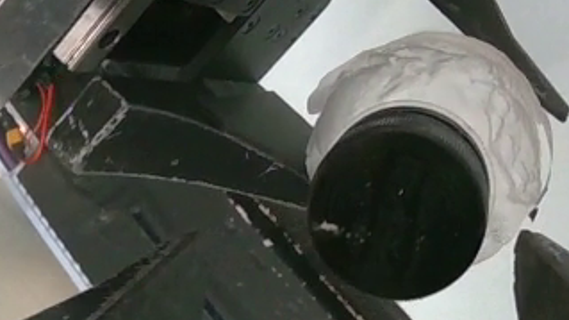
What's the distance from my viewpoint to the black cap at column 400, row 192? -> 11.4 cm
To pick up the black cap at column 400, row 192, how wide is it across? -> 2.9 cm
